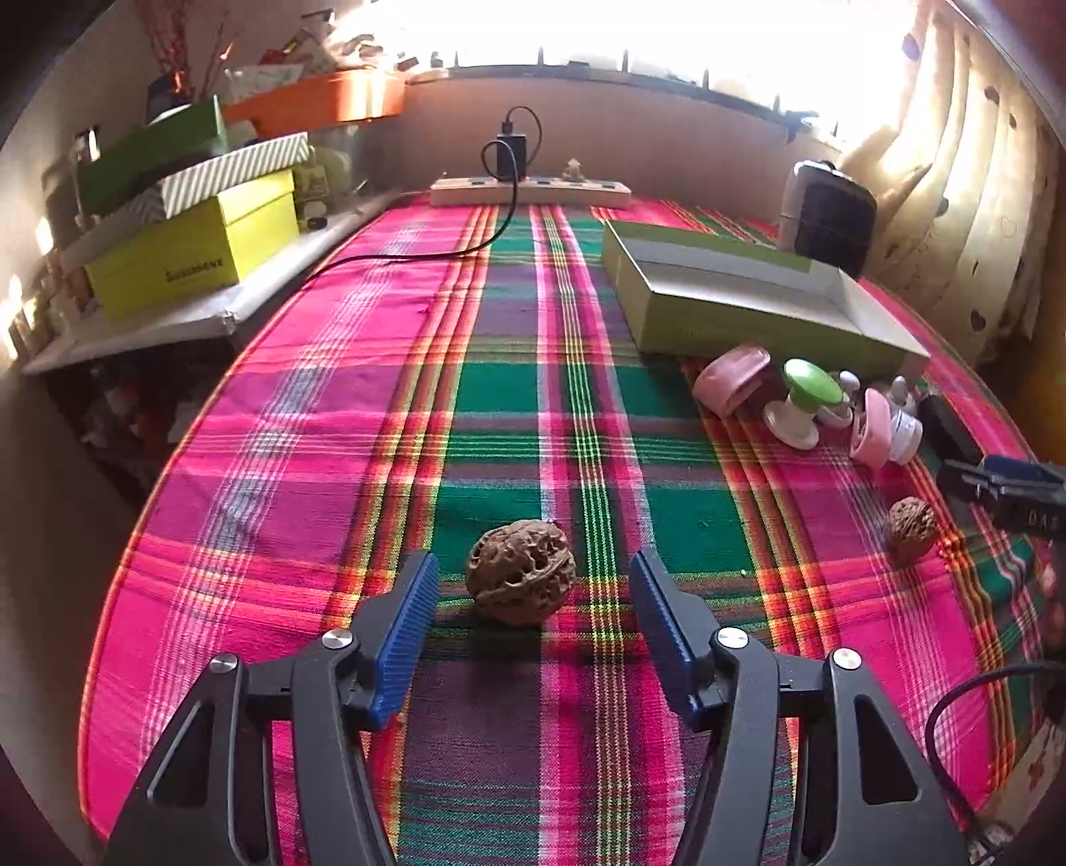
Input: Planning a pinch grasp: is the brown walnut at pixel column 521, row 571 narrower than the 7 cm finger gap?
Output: yep
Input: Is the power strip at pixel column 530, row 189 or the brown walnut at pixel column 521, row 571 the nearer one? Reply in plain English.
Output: Of the power strip at pixel column 530, row 189 and the brown walnut at pixel column 521, row 571, nearest the camera position is the brown walnut.
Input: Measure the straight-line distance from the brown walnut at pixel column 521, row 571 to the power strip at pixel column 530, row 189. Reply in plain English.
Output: The estimated distance from the power strip at pixel column 530, row 189 to the brown walnut at pixel column 521, row 571 is 48.5 cm.
